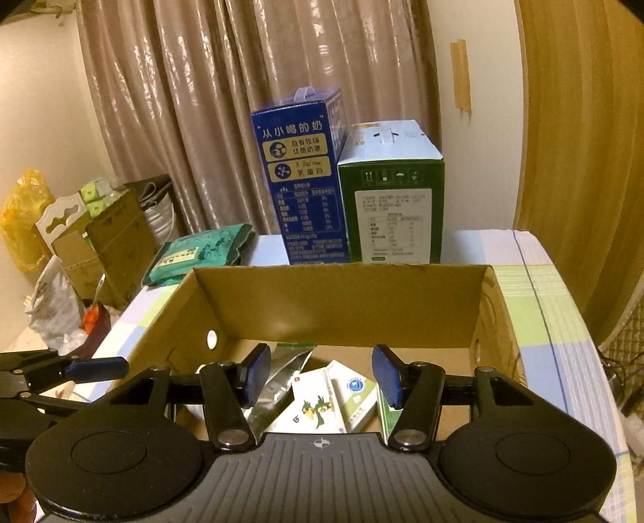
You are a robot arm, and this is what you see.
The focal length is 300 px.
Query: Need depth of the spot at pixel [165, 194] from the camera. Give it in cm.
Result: 133.1 cm
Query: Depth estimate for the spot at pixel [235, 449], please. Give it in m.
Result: 0.053 m
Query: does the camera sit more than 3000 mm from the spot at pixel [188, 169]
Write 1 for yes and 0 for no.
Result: 0
